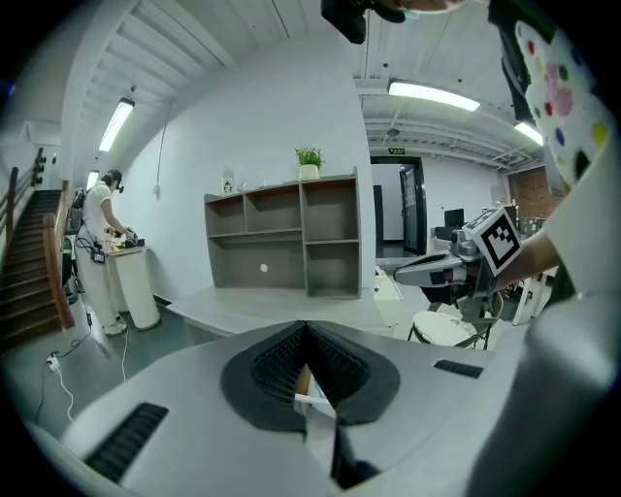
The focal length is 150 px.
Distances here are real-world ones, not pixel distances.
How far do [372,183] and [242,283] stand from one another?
102.1cm

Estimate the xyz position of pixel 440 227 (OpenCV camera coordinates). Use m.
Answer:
(2.851, -0.443, 2.582)

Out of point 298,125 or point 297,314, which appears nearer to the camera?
point 297,314

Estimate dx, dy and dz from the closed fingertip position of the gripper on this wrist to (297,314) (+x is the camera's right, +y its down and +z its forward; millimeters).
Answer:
(-61, 224, 468)

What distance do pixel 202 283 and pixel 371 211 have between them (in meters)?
1.38

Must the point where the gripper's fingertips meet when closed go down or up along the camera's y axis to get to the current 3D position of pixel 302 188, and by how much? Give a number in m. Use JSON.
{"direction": "up", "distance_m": 0.332}

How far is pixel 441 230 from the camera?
254.0 centimetres

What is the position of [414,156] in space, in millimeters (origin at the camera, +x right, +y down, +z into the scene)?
(2414, -2105, 2630)

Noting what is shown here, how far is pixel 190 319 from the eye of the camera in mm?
510

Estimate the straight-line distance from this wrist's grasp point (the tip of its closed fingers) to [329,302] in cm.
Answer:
59.3

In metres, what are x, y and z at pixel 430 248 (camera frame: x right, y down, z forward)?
(2.838, 0.029, 2.894)

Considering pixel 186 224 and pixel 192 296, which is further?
pixel 186 224

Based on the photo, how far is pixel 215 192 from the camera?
35.34 inches

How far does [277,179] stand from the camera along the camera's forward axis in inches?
31.41

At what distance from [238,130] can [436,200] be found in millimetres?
3945

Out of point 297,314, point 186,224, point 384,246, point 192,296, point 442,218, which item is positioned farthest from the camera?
point 384,246

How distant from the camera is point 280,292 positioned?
800 millimetres

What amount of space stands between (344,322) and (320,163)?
71.4 cm

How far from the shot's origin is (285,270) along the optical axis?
2.831ft

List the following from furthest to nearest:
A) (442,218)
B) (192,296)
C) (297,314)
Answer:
(442,218), (192,296), (297,314)

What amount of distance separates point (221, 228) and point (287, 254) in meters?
0.50

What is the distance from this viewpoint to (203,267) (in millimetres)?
1029

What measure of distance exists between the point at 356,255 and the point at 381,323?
380mm

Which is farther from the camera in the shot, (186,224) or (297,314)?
(186,224)

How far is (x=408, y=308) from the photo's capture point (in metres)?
1.68

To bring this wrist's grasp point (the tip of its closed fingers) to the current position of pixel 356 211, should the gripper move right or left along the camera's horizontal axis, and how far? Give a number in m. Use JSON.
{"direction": "right", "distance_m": 0.213}

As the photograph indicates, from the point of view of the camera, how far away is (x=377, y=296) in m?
1.04
